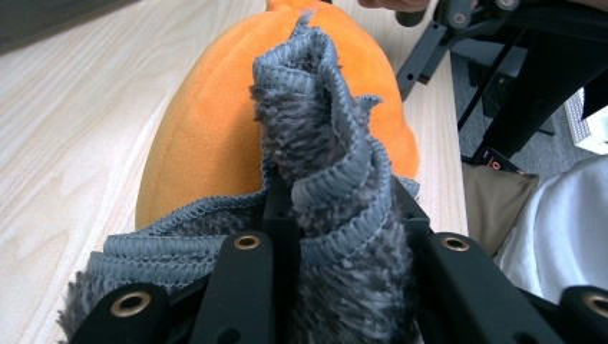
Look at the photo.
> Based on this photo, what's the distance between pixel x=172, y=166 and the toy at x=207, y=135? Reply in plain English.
Roughly 16 mm.
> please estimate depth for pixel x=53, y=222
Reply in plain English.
I'd say 171 mm.
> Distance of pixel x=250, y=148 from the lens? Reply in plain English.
115 mm.
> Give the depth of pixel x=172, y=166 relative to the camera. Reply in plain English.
108 mm.
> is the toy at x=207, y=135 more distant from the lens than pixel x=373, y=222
yes
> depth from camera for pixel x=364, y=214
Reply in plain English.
The camera is 68 mm from pixel x=364, y=214.
